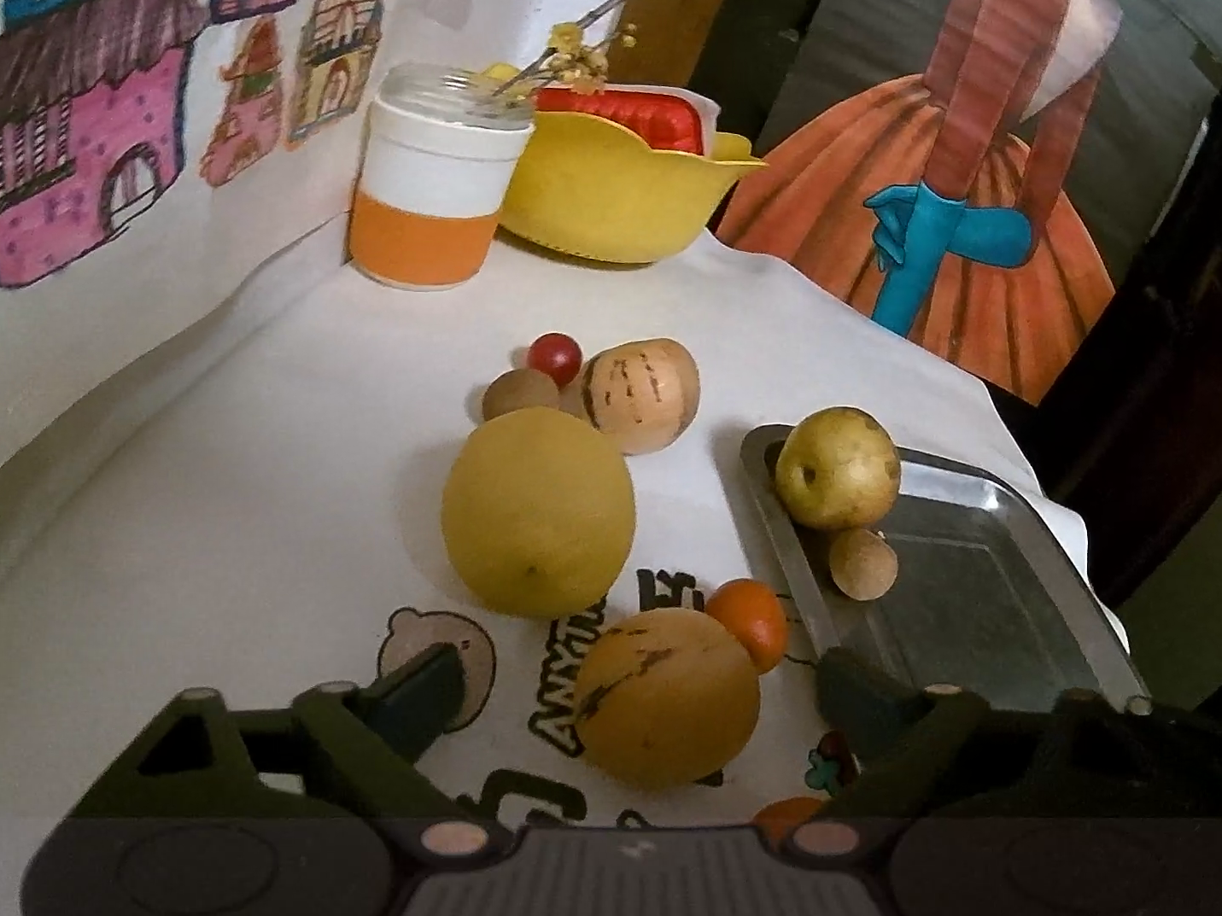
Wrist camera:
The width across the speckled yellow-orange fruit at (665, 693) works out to 5 centimeters.
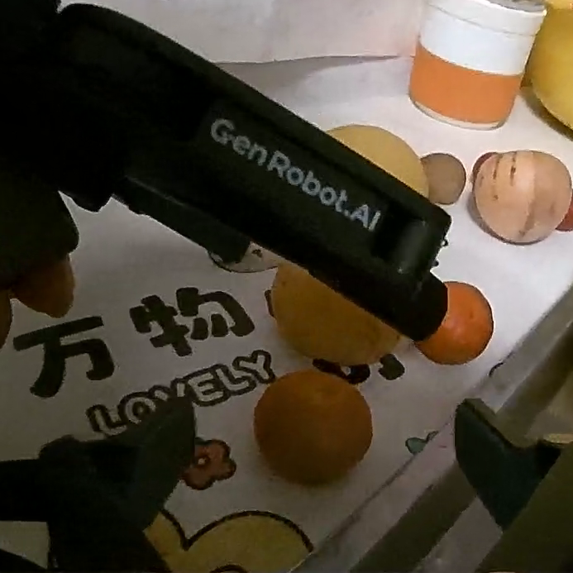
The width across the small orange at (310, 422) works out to 3 centimeters.
